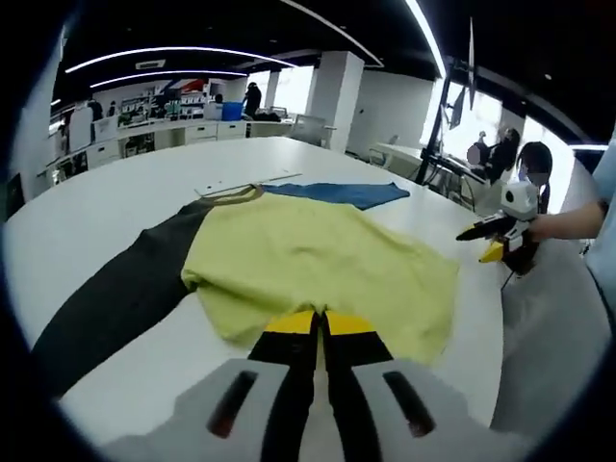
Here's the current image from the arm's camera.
Which is closer: the garment @ (317,264), the surface at (308,65)? Use a full sentence. Checking the garment @ (317,264) against the surface at (308,65), the one with less depth is the garment @ (317,264).
Range to the surface at (382,312)? Use inches. Tell me briefly. The depth at the surface at (382,312) is 7.9 inches.
Which is at less depth: the surface at (395,155) or the surface at (295,266)? Use a full sentence. The surface at (395,155) and the surface at (295,266) differ in depth, and the closer of them is the surface at (295,266).
Tell me the distance between the camera and the surface at (183,227). Use inches. Use a full sentence. In this image, the depth of the surface at (183,227) is roughly 10.0 inches.
From where this photo was taken, how far away is the surface at (403,266)? Use inches. Use a full sentence. Seen from the camera, the surface at (403,266) lies at a depth of 10.9 inches.
The surface at (442,246): less than 7 inches from camera? Reply YES or NO. NO
What is the direct line distance between the surface at (308,65) and the garment @ (317,264)? Use inches. Use a full sentence. The estimated distance from the garment @ (317,264) to the surface at (308,65) is 245.7 inches.
Could you work out the distance between the surface at (183,227) and the surface at (382,312)? Use inches. Use a full sentence. Going straight from the surface at (183,227) to the surface at (382,312) covers 11.4 inches.
